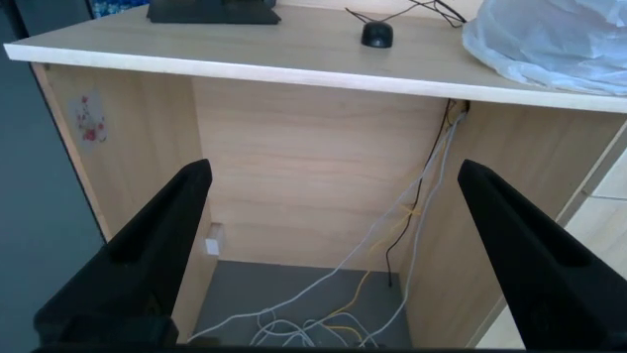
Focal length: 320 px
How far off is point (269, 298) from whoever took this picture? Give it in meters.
1.163 m.

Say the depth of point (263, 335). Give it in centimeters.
106.8 cm.

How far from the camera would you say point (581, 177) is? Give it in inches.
19.0 in.

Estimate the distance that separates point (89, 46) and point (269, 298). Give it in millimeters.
991 mm.

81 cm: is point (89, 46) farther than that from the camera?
Nope.

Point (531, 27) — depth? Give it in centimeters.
38.9 cm.

